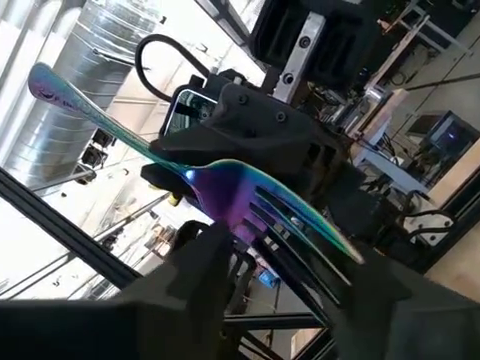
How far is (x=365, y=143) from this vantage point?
6.280 feet

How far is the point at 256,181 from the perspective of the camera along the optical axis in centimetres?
11.6

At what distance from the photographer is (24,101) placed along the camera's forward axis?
202.8 cm

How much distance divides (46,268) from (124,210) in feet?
4.193

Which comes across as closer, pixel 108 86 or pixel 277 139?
pixel 277 139

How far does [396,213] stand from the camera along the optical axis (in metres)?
0.523

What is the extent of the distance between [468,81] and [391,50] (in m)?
1.510

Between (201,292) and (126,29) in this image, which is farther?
(126,29)

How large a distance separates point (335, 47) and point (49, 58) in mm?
2248

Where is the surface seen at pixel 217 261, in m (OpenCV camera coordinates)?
(-0.005, 0.019, 0.077)

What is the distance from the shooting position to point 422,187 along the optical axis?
1.983 metres

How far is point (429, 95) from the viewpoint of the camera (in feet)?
14.105

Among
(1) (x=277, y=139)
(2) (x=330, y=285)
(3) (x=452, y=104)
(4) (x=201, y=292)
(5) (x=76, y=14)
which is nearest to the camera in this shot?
(4) (x=201, y=292)

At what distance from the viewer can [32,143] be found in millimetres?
2343

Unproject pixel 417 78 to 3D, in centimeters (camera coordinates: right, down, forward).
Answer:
(272.9, -156.1, 495.9)

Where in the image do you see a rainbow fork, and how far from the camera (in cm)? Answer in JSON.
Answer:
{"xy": [223, 189], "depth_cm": 12.1}

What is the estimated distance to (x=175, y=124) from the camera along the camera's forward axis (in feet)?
0.760

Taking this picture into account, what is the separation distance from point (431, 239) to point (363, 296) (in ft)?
1.725
